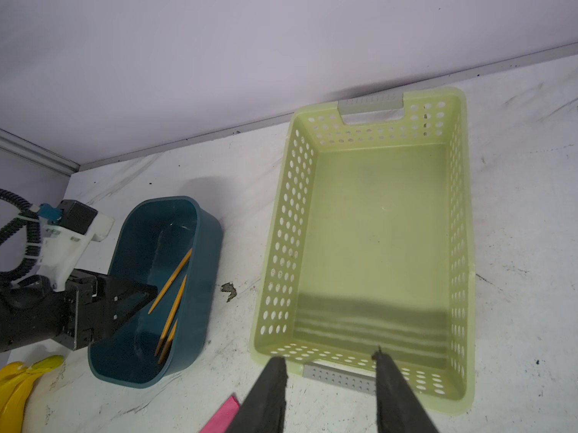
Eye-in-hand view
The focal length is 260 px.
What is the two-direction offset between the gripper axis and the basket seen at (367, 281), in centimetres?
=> 5.5 right / 12.5 down
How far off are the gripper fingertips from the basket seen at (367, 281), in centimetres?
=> 24.2
